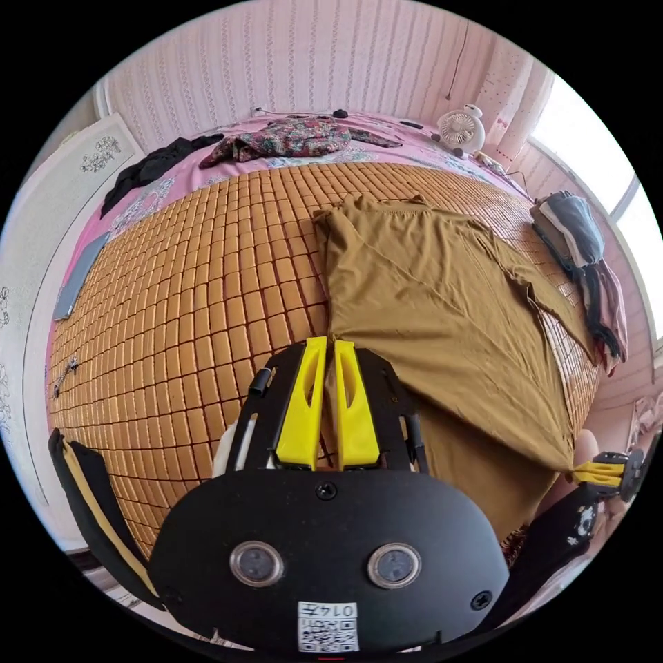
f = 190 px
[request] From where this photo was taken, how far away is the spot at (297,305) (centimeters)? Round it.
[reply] about 21 cm
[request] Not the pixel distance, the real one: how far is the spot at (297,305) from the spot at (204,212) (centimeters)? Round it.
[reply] about 30 cm
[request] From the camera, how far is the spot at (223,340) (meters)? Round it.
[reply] about 0.19 m
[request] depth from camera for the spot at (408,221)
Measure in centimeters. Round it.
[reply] about 28 cm
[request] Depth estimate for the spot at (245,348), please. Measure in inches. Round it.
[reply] about 8 in
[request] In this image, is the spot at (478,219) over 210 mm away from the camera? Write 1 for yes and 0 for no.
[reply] 1
